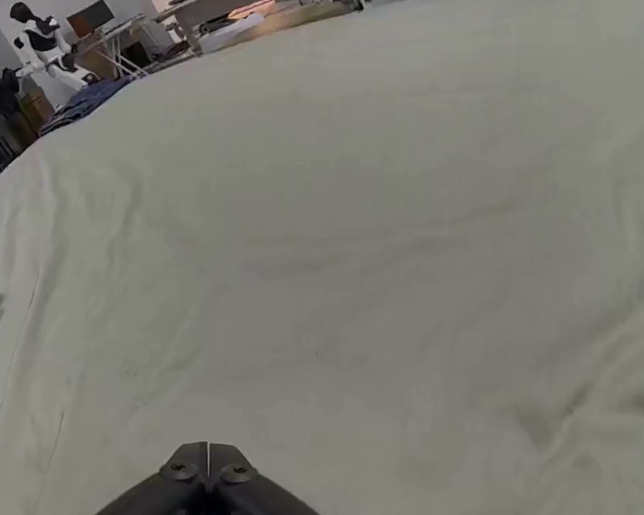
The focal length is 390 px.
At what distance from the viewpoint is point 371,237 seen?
26.6 centimetres

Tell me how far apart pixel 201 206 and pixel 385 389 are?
24.8 cm

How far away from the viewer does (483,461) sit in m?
0.149

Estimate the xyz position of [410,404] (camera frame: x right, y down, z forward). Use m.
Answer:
(0.045, 0.068, 0.177)

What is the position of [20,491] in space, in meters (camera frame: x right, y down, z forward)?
(-0.183, 0.155, 0.167)

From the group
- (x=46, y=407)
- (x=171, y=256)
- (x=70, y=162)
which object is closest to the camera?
(x=46, y=407)

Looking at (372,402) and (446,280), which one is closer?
(372,402)

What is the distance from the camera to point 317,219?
29.6cm

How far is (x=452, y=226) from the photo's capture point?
0.838ft

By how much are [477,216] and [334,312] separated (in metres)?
0.119

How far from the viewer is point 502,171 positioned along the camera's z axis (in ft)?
0.931

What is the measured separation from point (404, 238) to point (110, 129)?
699 mm

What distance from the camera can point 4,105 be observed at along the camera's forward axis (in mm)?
3219

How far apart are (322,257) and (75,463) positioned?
0.210m

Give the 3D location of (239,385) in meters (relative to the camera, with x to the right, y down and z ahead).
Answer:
(-0.043, 0.071, 0.205)

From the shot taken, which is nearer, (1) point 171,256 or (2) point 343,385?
(2) point 343,385

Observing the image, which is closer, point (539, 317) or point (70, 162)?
point (539, 317)

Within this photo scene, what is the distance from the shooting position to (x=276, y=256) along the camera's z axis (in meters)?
0.275

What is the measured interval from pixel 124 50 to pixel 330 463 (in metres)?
5.789

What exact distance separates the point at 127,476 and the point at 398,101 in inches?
16.58

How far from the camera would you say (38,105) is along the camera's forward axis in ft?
11.932

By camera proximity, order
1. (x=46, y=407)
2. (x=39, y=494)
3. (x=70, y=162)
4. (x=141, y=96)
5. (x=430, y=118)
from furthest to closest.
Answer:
(x=141, y=96), (x=70, y=162), (x=430, y=118), (x=46, y=407), (x=39, y=494)

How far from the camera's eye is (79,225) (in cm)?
40.3
